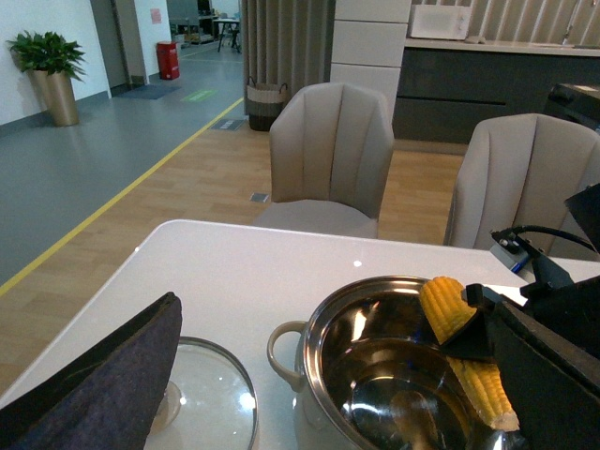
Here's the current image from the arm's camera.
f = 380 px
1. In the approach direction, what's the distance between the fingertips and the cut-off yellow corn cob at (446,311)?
Approximately 16.6 cm.
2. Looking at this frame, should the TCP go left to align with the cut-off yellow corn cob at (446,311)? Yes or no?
No.
